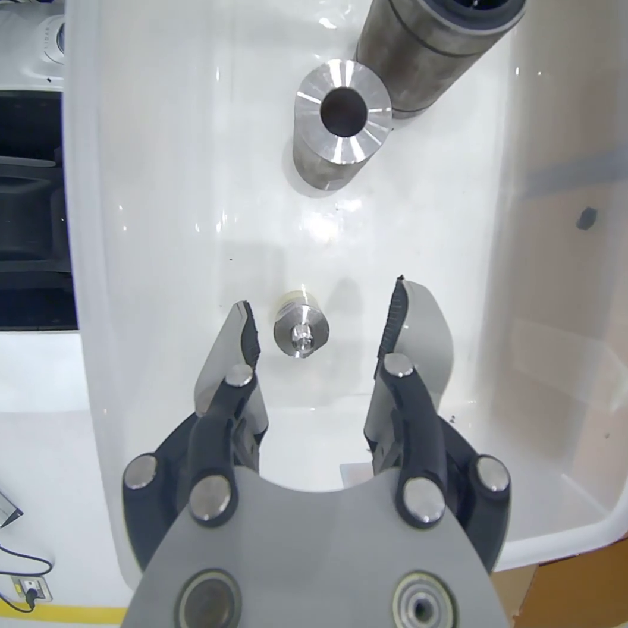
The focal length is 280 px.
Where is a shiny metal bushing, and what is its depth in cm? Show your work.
Pixel: (343, 116)
Edges: (294, 123), (390, 126)
Apparent size = sqrt((390 - 294)^2 + (126 - 123)^2) = 96 px
True size: about 3.7 cm
Depth = focal length * true size / apparent size = 280 * 3.7 / 96 = 10.8 cm
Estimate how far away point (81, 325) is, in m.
0.07
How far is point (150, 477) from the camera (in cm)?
6.4
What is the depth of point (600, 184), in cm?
11.4
